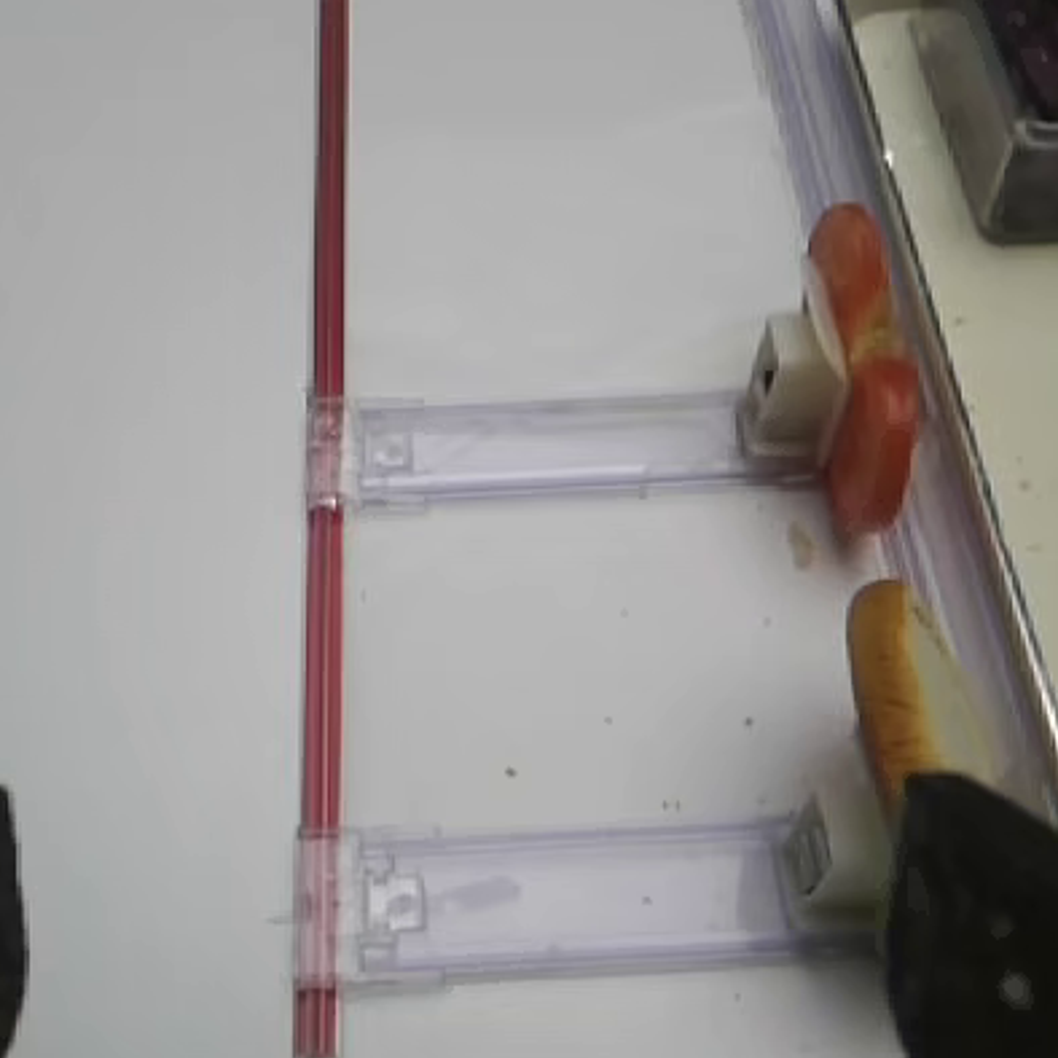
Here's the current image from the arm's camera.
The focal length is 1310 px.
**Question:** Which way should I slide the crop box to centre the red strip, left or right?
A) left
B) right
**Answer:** A)

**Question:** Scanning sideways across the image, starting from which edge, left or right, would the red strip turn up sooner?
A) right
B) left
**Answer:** B)

